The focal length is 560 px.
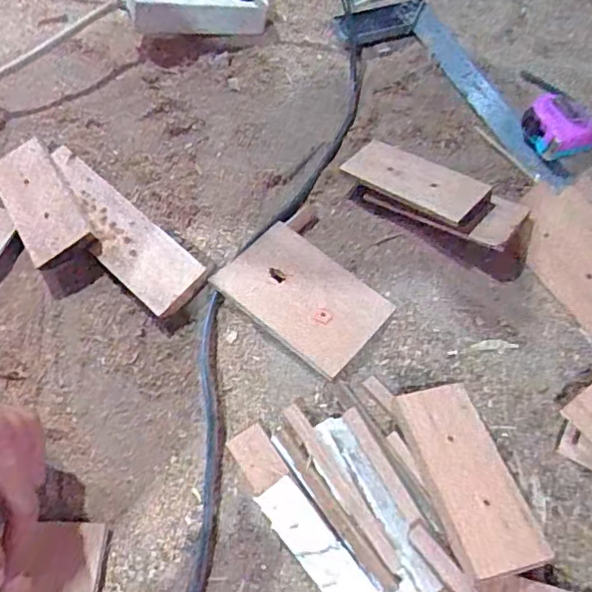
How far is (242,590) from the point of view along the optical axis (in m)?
0.36

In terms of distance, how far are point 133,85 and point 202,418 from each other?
1.259ft

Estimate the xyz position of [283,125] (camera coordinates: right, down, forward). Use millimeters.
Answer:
(-13, -174, 573)

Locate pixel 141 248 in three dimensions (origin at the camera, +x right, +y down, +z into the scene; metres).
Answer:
(-0.128, -0.039, 0.465)

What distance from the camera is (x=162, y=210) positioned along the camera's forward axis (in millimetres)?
499

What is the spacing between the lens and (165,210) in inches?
19.61

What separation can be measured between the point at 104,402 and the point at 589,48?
64.6 cm

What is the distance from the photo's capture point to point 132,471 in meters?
0.40

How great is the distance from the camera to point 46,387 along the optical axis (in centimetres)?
42.3

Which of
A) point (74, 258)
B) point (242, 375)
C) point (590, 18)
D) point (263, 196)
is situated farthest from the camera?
point (590, 18)

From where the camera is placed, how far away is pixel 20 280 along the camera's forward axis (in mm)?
473

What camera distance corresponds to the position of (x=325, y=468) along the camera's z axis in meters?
0.38

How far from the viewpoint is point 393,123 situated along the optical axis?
566 mm

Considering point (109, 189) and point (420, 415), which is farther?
point (109, 189)

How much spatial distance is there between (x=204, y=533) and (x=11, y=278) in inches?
10.49

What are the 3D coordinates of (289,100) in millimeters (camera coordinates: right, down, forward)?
(-7, -207, 596)

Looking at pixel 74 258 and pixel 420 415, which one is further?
pixel 74 258

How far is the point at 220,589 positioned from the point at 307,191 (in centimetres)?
33.6

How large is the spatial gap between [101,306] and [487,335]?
0.31m

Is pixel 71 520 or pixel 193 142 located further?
pixel 193 142

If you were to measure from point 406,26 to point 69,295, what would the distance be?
0.47 metres

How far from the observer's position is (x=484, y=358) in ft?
1.39

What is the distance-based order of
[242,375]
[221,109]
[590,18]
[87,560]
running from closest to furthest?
1. [87,560]
2. [242,375]
3. [221,109]
4. [590,18]
